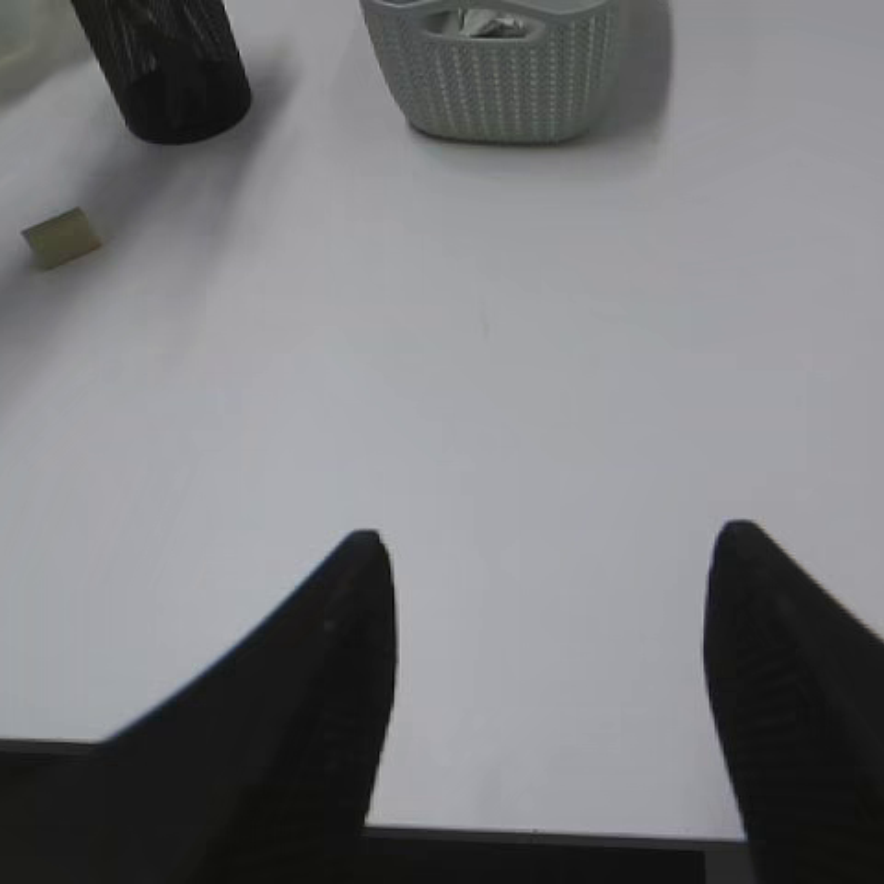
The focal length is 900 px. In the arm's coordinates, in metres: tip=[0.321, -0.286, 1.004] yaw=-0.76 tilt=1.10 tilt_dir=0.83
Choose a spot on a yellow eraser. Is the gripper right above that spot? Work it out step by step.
Yellow eraser: at (67, 238)
Spot straight below the gripper: below the image
Gap right in the image ≈ -0.254 m
Gap up in the image ≈ 0.313 m
Image right, in the arm's axes = (cos(yaw), sin(yaw)) = (cos(-0.76), sin(-0.76)) = (0.725, -0.689)
Image up, in the arm's axes = (-sin(yaw), cos(yaw)) = (0.689, 0.725)
Move = gap right × image right + gap up × image up = -0.254 × (0.725, -0.689) + 0.313 × (0.689, 0.725) = (0.032, 0.402) m
Goal = tip + move = (0.321, -0.286) + (0.032, 0.402) = (0.353, 0.116) m
Distance to move = √(0.032² + 0.402²) = 0.403 m
Lined up (within 0.02 m)? 0.403 ≥ 0.02, so no
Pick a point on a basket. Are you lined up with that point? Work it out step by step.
Basket: at (536, 87)
Spot straight below the gripper: below the image
Gap right in the image ≈ -0.009 m
Gap up in the image ≈ 0.387 m
Image right, in the arm's axes = (cos(yaw), sin(yaw)) = (cos(-0.76), sin(-0.76)) = (0.725, -0.689)
Image up, in the arm's axes = (-sin(yaw), cos(yaw)) = (0.689, 0.725)
Move = gap right × image right + gap up × image up = -0.009 × (0.725, -0.689) + 0.387 × (0.689, 0.725) = (0.260, 0.287) m
Goal = tip + move = (0.321, -0.286) + (0.260, 0.287) = (0.581, 0.001) m
Distance to move = √(0.260² + 0.287²) = 0.387 m
Lined up (within 0.02 m)? 0.387 ≥ 0.02, so no
